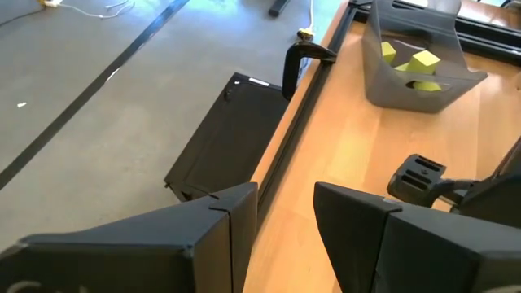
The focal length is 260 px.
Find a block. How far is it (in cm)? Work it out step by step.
Position in the image: (424, 61)
Edge pixels: (411, 58), (434, 69)
Size in pixels = sqrt((434 - 411)^2 + (69 - 58)^2) = 25 px
Physical size ≈ 3.8 cm
Distance from the camera = focal length * physical size / size in pixels = 260 * 3.8 / 25 = 39.5 cm
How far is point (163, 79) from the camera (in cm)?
155.2
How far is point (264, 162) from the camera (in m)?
0.352
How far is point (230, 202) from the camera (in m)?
0.074
